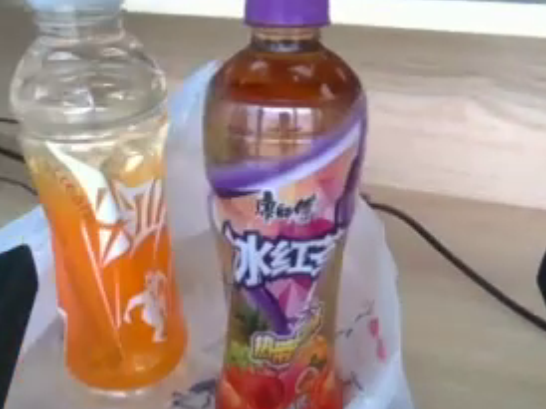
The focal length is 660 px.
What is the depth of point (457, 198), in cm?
55.6
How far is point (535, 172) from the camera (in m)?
0.529
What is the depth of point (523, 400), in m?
0.356
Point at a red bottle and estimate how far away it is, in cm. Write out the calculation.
Position in the image: (283, 232)
Edge pixels: (212, 212), (353, 212)
Size in pixels = 353 − 212 = 141 px
Physical size ≈ 5.5 cm
Distance = focal length × physical size / size in pixels = 660 × 5.5 / 141 = 25.7 cm
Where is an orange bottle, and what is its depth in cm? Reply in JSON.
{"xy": [98, 212], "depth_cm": 28.6}
